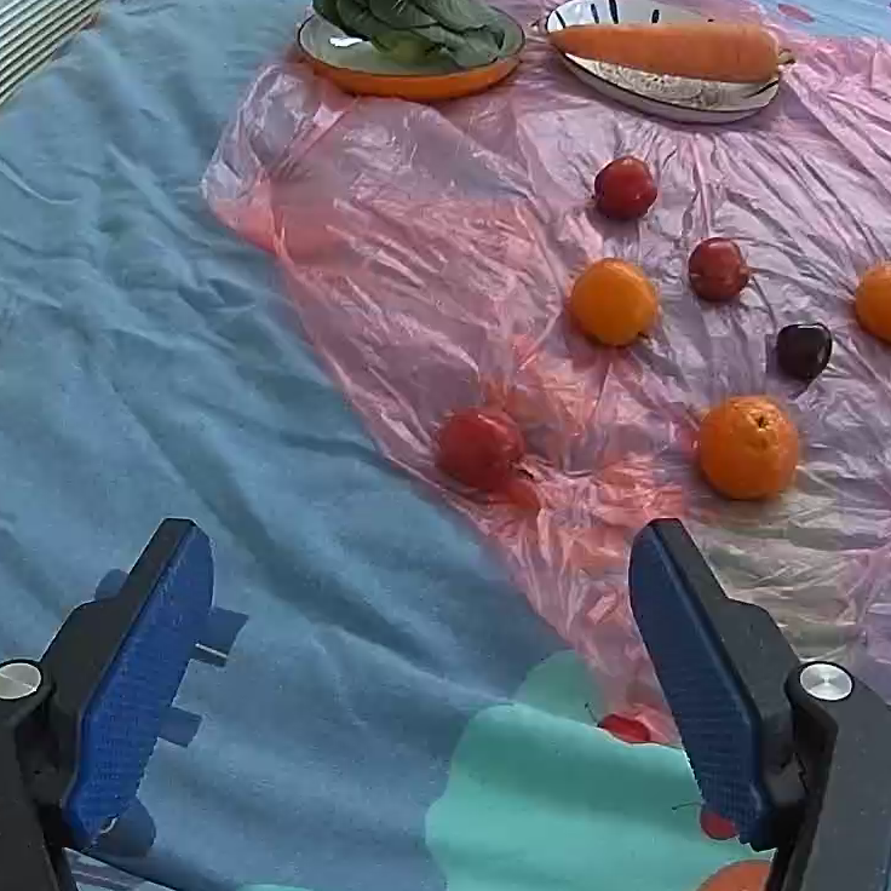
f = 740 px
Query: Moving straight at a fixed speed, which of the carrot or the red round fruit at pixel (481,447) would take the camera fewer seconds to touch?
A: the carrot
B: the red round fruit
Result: B
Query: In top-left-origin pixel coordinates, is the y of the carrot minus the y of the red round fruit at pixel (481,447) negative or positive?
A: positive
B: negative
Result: B
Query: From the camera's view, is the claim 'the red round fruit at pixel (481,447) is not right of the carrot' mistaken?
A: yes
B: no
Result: B
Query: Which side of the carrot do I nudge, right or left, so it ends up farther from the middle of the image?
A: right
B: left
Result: B
